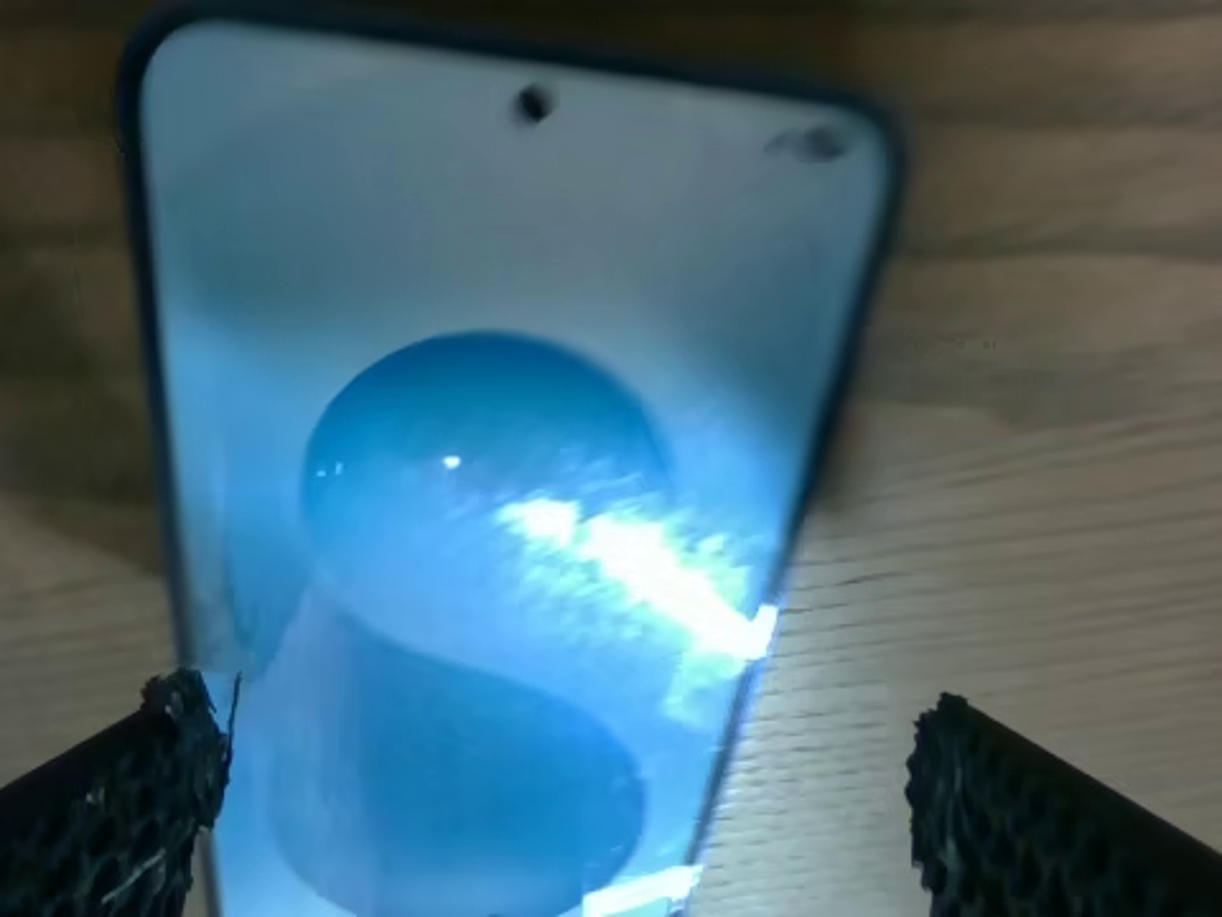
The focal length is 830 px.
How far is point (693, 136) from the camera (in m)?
0.083
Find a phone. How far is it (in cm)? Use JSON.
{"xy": [505, 253], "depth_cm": 8.6}
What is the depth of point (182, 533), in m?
0.098
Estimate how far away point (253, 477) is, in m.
0.094
